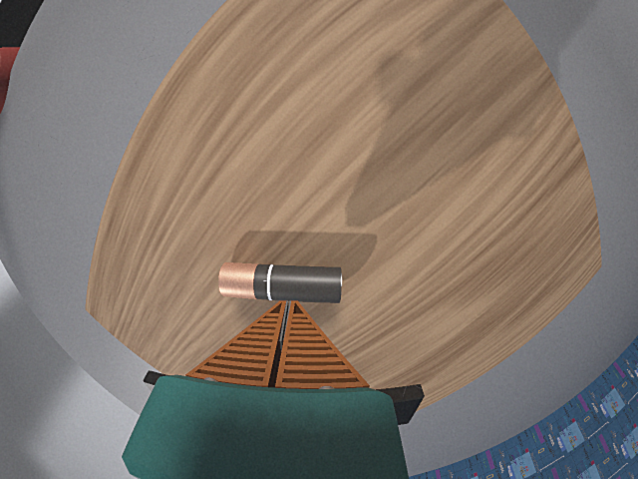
**So how far is the battery at x=281, y=282 from the surface at x=456, y=441?
(A) 498mm
(B) 1049mm
(C) 2207mm**
(A) 498mm

**What's the camera's distance to the battery at x=281, y=282?
(A) 419mm
(B) 133mm
(C) 236mm
(D) 75mm**
(B) 133mm

**Are the camera and the surface at x=587, y=182 more than 50mm apart?
(A) No
(B) Yes**
(B) Yes

**Estimate the distance from the camera to the surface at x=282, y=87.
(A) 107mm
(B) 63mm**
(A) 107mm

**how much farther is the surface at x=456, y=441 compared to the surface at x=506, y=88
(A) 310mm
(B) 615mm
(C) 437mm
(D) 221mm**
(D) 221mm

**What depth does the camera see the surface at x=288, y=276 at?
(A) 134mm
(B) 64mm**
(A) 134mm

